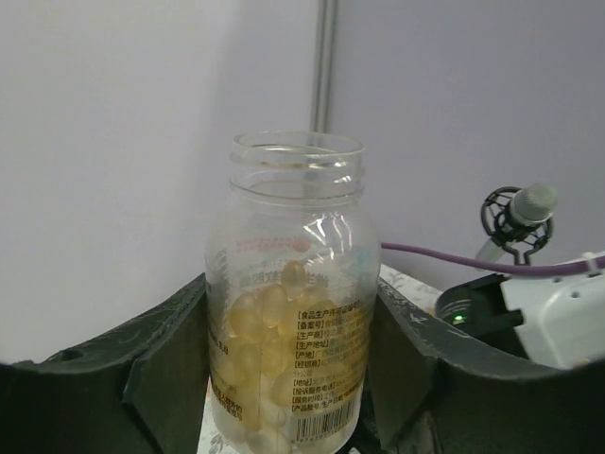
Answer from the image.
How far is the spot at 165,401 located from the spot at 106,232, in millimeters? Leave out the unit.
574
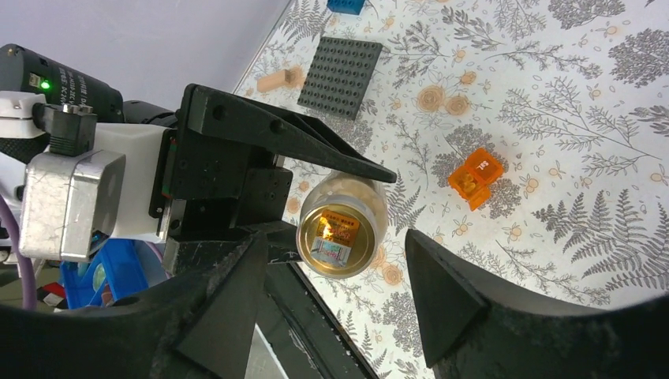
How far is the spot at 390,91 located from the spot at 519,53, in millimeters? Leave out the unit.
178
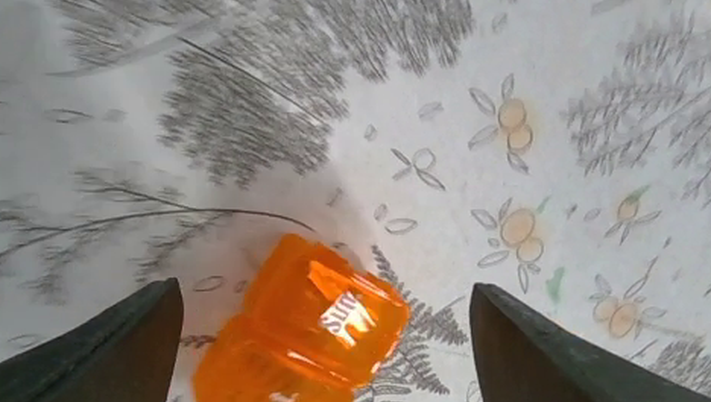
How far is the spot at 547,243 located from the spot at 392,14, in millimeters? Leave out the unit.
93
